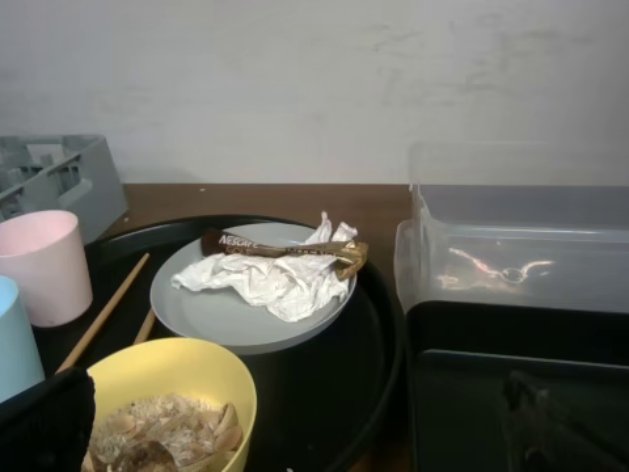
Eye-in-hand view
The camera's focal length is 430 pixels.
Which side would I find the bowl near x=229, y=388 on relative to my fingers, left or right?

Confirmed: left.

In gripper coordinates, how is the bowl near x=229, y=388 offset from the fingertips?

You'd move 42 mm left, 133 mm down and 136 mm forward.

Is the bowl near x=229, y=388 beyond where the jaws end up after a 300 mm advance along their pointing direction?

Nope

